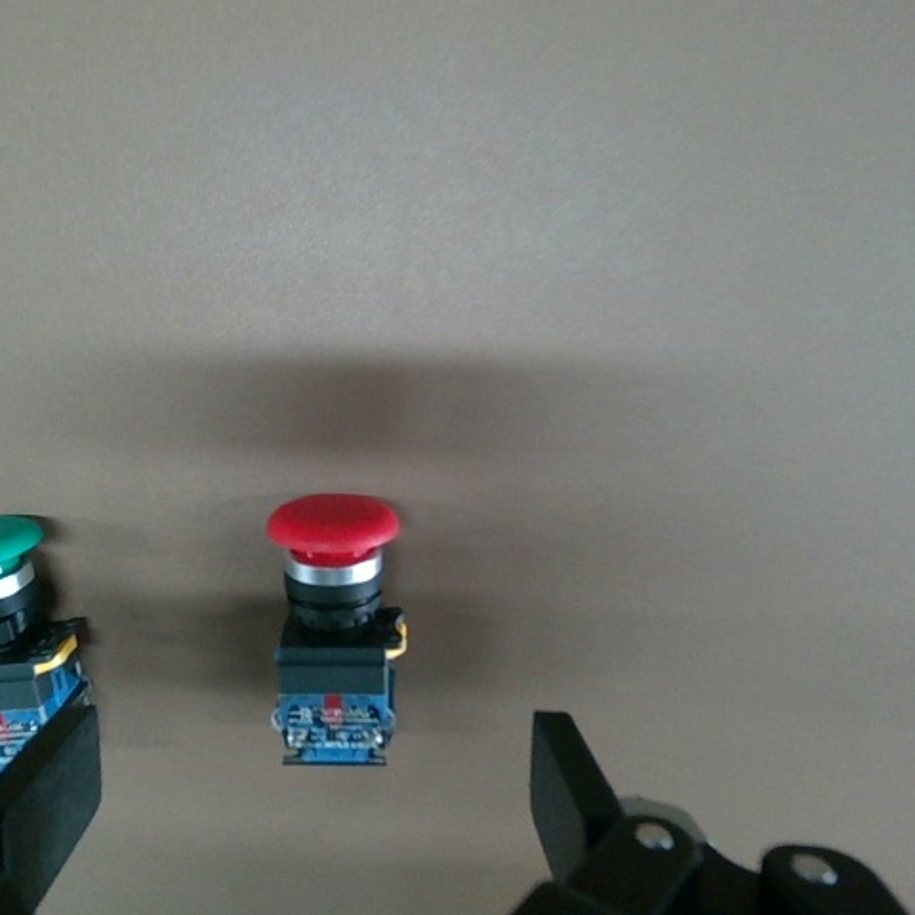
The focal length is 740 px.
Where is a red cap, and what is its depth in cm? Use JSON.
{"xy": [330, 528], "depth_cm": 21.2}
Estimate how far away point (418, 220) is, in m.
0.22
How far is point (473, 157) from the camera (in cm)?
21.4
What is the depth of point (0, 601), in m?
0.22
